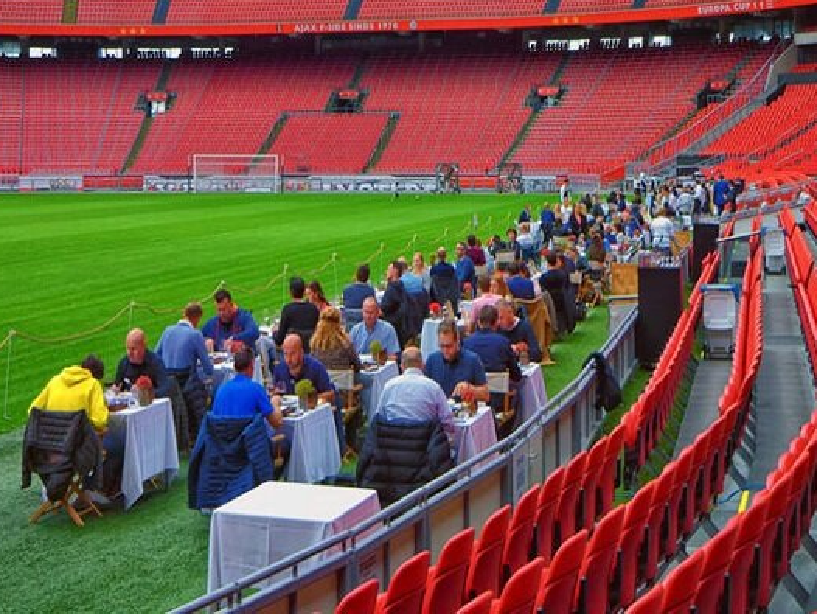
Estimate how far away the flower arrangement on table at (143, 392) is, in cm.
1010.9
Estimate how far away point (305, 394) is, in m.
10.08
